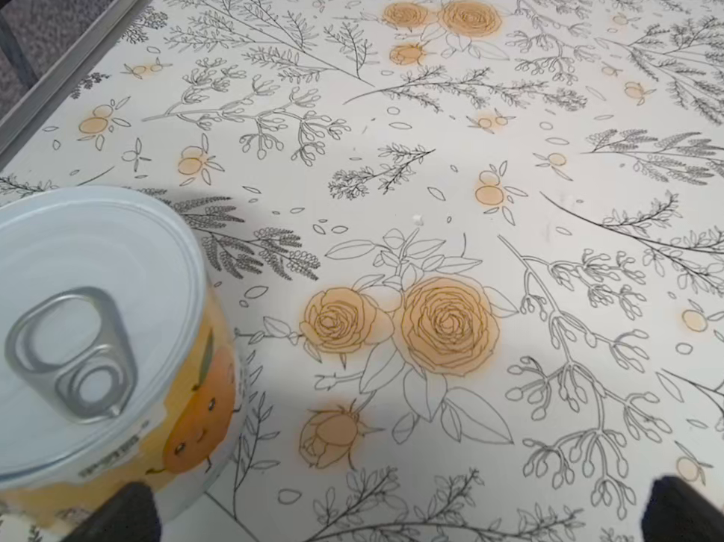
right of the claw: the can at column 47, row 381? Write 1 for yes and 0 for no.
0
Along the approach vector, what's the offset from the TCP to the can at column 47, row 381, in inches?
0.9
